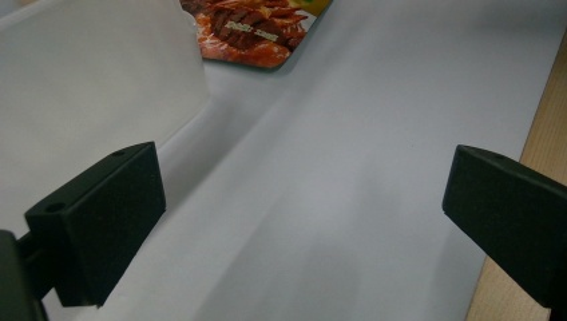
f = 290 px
depth reading for the spot at pixel (x=233, y=169) (mm): 164
nearer the camera, the spot at pixel (x=564, y=161) or the spot at pixel (x=58, y=94): spot at pixel (x=58, y=94)
direct distance the spot at pixel (x=516, y=171)–the spot at pixel (x=58, y=94) (mm): 151
estimated 3D distance, the spot at pixel (x=384, y=142) to the spot at pixel (x=423, y=182) (mm): 31
Euclidean distance the spot at pixel (x=173, y=54) to the spot at pixel (x=564, y=161) (mm): 210
estimated depth of the spot at pixel (x=173, y=54) (mm): 149
the spot at pixel (x=423, y=182) distance from viewpoint (mm): 149
camera depth of the spot at pixel (x=516, y=171) (mm): 69
